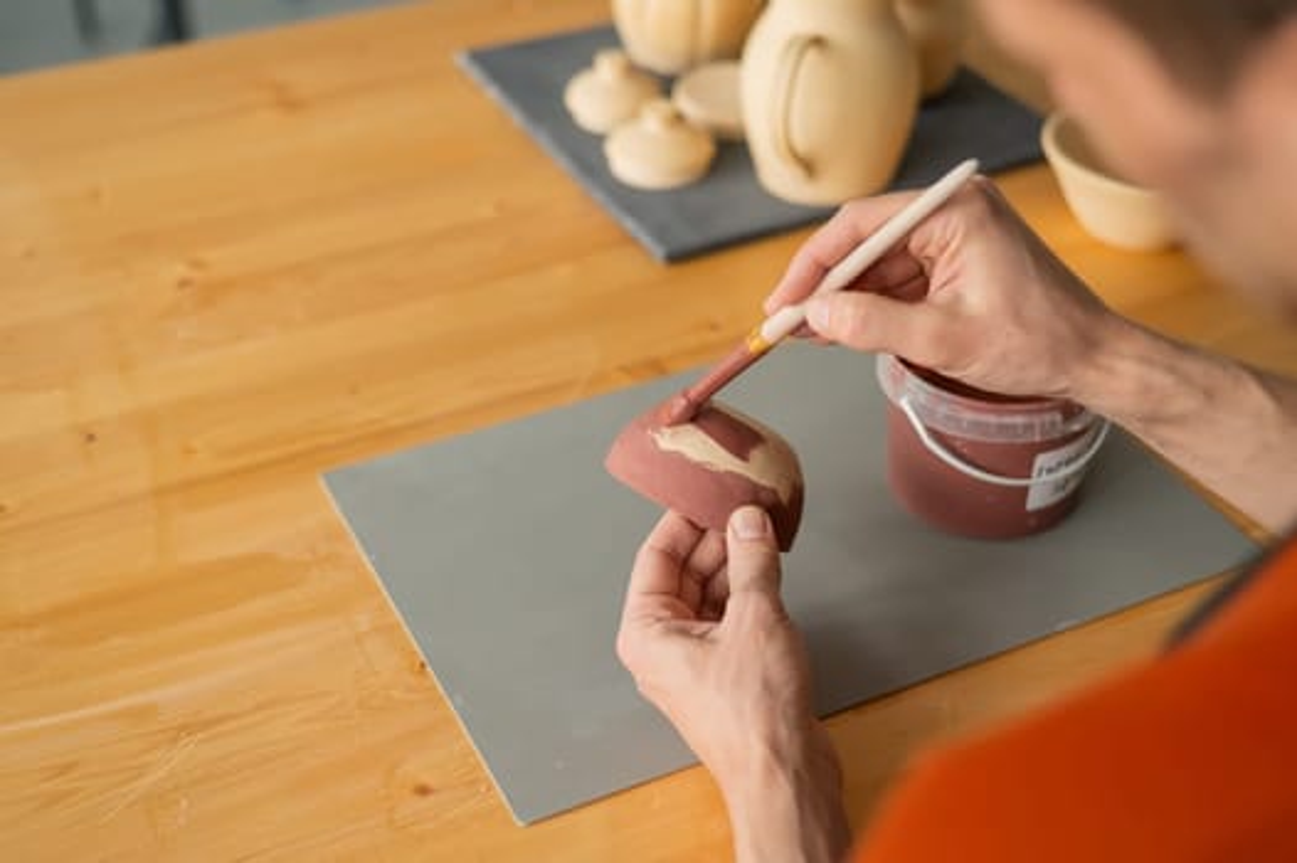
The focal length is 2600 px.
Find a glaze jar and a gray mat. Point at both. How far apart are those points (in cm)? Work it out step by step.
Glaze jar: pixel (985, 454), depth ≈ 125.6 cm
Gray mat: pixel (851, 568), depth ≈ 126.1 cm
Offset across the image ≈ 8.4 cm
Depth offset = 126.1 − 125.6 = 0.5 cm
Straight-line distance = √(offset across the image² + depth offset²) = √(8.4² + 0.5²) = 8.4 cm
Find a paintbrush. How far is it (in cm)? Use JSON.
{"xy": [824, 287], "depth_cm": 124.3}
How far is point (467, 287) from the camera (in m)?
1.475
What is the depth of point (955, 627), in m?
1.222
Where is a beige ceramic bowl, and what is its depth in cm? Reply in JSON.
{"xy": [1103, 193], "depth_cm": 147.3}
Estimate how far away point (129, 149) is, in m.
1.625
